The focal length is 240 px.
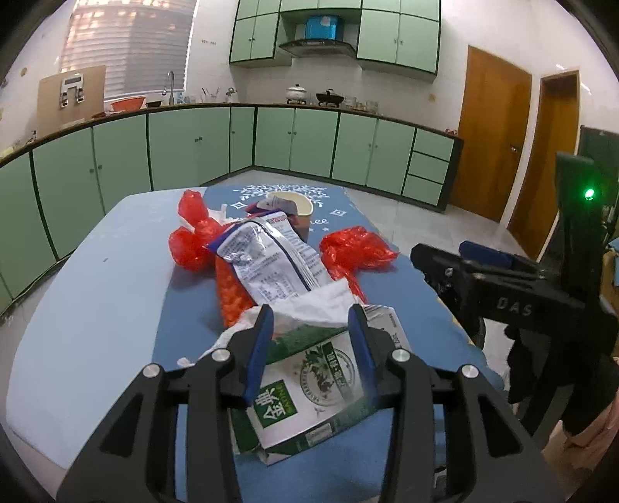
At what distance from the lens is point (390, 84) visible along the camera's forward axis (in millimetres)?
2079

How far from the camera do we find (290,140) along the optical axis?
7.562 ft

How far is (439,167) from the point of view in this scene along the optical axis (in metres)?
1.91

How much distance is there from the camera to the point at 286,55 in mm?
2094

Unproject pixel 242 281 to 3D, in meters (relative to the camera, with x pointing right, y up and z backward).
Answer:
(-0.053, -0.021, -0.177)

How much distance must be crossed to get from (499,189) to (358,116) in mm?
1937

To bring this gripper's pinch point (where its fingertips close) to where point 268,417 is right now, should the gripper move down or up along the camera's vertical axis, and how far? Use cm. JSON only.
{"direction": "down", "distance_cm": 6.8}

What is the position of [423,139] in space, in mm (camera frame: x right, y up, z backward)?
(1024, 1057, -1833)

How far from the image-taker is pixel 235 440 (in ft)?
0.34

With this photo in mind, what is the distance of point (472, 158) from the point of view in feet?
7.05

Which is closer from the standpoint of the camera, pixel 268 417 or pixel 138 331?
pixel 268 417

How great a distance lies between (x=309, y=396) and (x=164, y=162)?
1.87 meters

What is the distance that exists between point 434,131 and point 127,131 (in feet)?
8.00

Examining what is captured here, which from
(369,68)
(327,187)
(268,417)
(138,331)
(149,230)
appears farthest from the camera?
(369,68)

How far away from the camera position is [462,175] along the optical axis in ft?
7.52

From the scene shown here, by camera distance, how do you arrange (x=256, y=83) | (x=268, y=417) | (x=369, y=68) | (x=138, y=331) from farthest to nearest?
(x=256, y=83) → (x=369, y=68) → (x=138, y=331) → (x=268, y=417)

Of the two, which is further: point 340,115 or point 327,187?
point 340,115

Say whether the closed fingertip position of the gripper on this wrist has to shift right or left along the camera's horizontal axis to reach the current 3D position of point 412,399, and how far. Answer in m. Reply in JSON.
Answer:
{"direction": "right", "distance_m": 0.029}

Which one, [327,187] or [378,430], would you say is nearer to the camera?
[378,430]

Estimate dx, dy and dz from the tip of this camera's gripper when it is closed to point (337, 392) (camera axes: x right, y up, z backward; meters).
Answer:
(0.018, -0.061, -0.014)

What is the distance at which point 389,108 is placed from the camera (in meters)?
2.23

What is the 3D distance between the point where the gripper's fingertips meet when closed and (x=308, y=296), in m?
0.01

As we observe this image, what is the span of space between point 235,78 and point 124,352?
330.8 cm

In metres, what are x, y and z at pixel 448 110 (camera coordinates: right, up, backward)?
(1.533, 1.608, -1.977)

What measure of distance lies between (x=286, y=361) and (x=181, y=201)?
9.33 inches

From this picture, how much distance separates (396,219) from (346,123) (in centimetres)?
106.6

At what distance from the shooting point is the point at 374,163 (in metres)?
2.13
